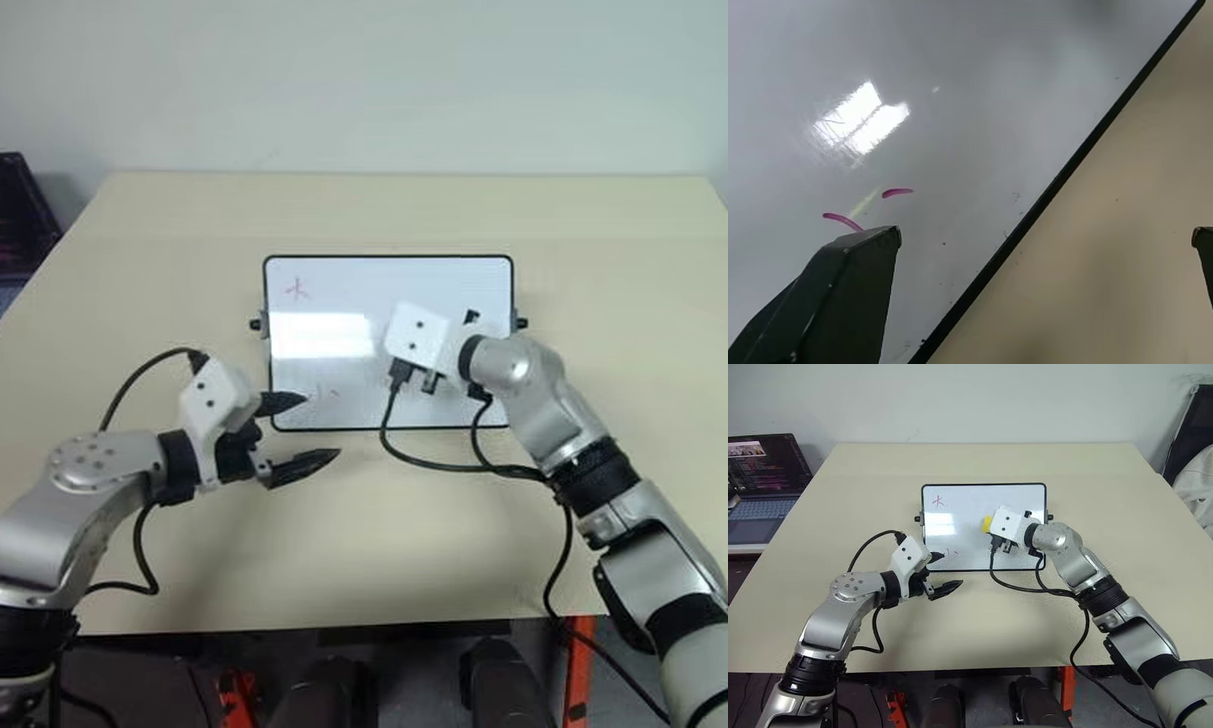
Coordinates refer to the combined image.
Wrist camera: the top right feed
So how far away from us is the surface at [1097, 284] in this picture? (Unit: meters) 0.145 meters.
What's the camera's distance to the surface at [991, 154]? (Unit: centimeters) 16.0 centimeters.
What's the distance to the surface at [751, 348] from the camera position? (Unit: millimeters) 62 millimeters.
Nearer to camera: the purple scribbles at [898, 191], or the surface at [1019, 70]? The purple scribbles at [898, 191].
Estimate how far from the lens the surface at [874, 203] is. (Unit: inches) 5.6 inches.
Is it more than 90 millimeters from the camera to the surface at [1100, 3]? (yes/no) Yes.
